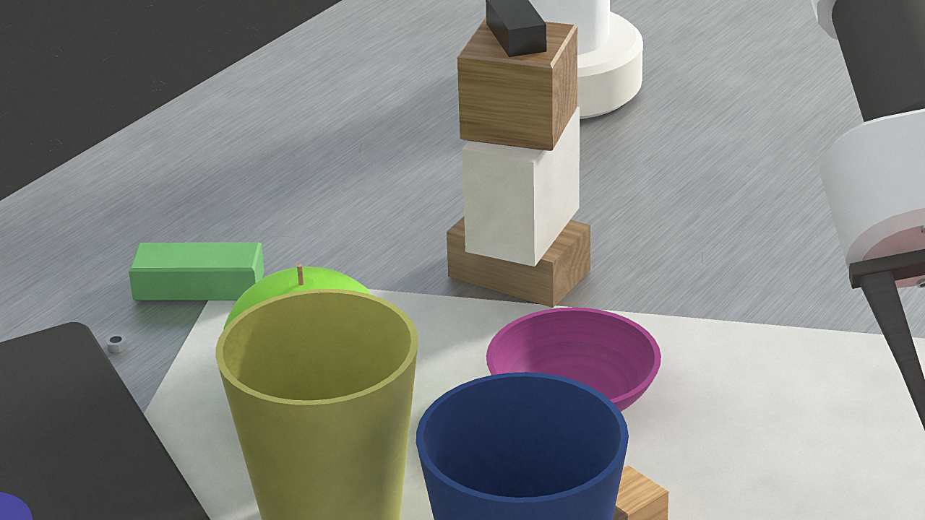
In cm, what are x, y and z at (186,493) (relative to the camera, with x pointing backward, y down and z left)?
(-84.7, 10.4, 12.3)

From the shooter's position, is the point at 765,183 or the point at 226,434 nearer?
the point at 226,434

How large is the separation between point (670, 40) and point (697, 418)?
41.3cm

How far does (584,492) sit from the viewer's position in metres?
0.722

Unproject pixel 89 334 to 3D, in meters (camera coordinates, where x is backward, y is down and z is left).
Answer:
(-0.957, 0.037, 0.188)

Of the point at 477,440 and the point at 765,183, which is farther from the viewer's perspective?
the point at 765,183

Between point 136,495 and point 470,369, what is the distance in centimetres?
18.4

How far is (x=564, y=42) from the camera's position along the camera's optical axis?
3.077 ft

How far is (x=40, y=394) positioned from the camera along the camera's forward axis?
0.914m

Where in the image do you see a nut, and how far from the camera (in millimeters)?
[116,343], 962 millimeters

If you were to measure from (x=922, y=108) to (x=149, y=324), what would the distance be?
42.9cm

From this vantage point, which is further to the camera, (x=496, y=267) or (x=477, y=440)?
(x=496, y=267)

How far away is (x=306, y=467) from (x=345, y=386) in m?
0.071

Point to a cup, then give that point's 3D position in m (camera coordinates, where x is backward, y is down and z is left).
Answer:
[322, 437], at (-0.766, 0.072, 0.057)

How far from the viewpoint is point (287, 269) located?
89.4 centimetres

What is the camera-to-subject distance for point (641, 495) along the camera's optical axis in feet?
2.679

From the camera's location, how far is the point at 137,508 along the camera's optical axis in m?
0.839

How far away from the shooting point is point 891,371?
0.929 m

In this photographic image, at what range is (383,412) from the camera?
0.773 metres
